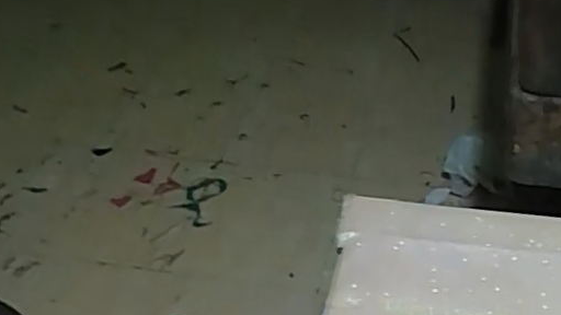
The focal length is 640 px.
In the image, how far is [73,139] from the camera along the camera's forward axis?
2007 millimetres

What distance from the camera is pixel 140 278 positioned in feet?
5.51

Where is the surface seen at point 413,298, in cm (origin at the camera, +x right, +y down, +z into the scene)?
(13.7, 14.5, 65.2)

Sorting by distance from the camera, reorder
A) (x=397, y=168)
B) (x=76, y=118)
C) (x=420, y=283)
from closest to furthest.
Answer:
(x=420, y=283), (x=397, y=168), (x=76, y=118)

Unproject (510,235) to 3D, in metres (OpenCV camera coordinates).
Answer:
(0.252, 0.087, 0.676)

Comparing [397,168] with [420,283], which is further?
[397,168]

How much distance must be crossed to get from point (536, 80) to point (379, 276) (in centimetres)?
38.5

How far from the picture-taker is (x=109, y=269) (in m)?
1.71

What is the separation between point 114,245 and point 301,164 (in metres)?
0.55

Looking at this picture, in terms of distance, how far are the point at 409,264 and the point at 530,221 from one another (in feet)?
0.48

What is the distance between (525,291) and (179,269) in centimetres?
116.6

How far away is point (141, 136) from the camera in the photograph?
2.05m

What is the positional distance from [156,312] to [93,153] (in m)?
0.57

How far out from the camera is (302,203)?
1811 mm

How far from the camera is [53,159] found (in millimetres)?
1938

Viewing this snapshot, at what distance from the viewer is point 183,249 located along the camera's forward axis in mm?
1715

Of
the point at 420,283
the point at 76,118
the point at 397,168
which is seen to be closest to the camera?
the point at 420,283

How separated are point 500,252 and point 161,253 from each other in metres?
1.19

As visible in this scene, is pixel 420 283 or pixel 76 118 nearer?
pixel 420 283

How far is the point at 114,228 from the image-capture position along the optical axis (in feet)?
5.84

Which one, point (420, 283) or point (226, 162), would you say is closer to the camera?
point (420, 283)

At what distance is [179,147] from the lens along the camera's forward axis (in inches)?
78.40

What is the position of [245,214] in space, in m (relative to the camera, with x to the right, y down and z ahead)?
(-0.086, 0.153, 1.775)
